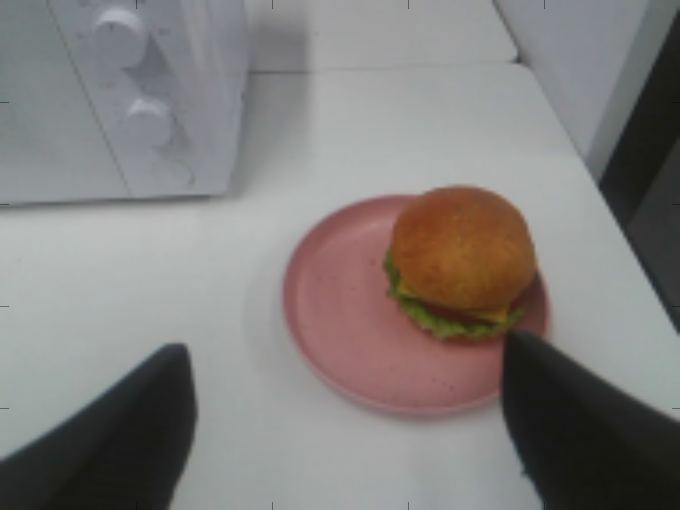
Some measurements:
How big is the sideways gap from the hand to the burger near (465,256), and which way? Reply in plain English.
Lining my fingers up with the burger near (465,256) takes a sideways move of 80 mm to the right.
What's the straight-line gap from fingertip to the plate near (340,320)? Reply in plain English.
The Euclidean distance from the gripper fingertips to the plate near (340,320) is 278 mm.
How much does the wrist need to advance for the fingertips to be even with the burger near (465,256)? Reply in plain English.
The remaining forward travel before the fingers are even with the burger near (465,256) is 194 mm.
